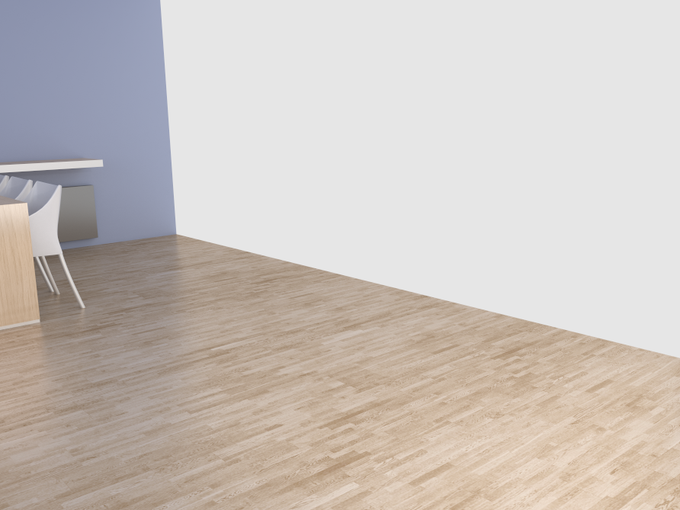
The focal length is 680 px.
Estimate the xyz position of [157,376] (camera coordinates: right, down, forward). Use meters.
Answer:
(-0.85, 0.56, 3.18)

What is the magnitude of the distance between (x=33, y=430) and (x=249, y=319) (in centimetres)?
155

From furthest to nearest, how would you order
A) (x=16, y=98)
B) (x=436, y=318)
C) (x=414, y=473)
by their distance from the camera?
1. (x=16, y=98)
2. (x=436, y=318)
3. (x=414, y=473)

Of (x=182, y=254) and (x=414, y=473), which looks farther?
(x=182, y=254)

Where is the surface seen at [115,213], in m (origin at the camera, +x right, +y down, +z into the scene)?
(-2.20, -0.40, 6.70)

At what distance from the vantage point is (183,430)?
262 cm

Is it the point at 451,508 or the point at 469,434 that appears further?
the point at 469,434

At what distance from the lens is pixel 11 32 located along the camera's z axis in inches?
232

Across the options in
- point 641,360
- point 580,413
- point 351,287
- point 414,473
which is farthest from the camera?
point 351,287

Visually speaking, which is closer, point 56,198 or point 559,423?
point 559,423

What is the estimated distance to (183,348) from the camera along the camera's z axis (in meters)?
3.55

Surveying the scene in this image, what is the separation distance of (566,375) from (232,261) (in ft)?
10.9

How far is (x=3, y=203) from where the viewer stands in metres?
3.95

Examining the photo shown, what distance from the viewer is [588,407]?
2.71 meters

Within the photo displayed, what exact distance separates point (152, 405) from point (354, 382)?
0.87 metres

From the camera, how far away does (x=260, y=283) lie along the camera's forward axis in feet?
16.2

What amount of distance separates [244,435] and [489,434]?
0.92m

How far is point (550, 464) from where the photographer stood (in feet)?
7.47

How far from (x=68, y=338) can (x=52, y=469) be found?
1.54 meters

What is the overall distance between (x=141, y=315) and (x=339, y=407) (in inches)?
73.7

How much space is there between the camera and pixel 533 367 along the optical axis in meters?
3.15

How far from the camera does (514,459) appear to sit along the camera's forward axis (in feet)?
7.62

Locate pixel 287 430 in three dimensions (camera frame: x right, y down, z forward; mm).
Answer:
(-198, 668, 2590)
